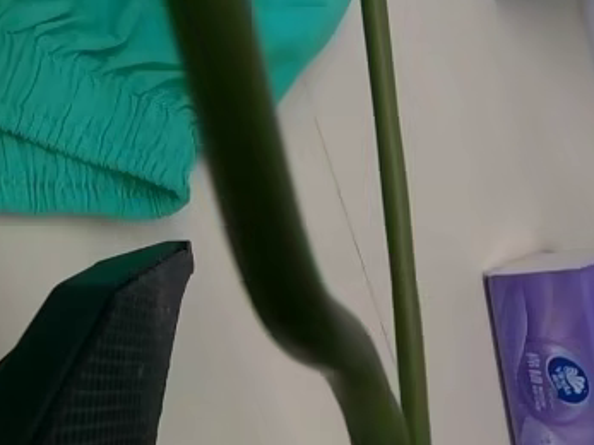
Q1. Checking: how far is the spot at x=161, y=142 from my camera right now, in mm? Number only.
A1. 192

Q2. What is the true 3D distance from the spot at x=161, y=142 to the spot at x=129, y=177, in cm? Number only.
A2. 1.3

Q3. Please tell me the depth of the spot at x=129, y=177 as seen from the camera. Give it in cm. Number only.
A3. 19.0

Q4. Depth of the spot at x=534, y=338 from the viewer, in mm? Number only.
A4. 355

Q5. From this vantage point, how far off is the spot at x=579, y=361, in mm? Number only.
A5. 343

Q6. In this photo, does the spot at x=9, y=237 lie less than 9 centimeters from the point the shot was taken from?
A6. No

